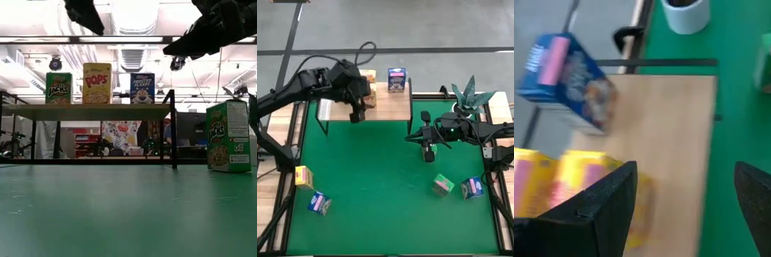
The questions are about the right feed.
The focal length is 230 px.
What's the left-right and up-down distance between where the gripper is pointing and the blue box near column 567, row 82? Roughly is fine.
Answer:
0.11 m left / 0.02 m up
Teleop check — nudging the hand 0.3 m forward, would it still be short of the blue box near column 567, row 82? Reply YES or NO.
Answer:
NO
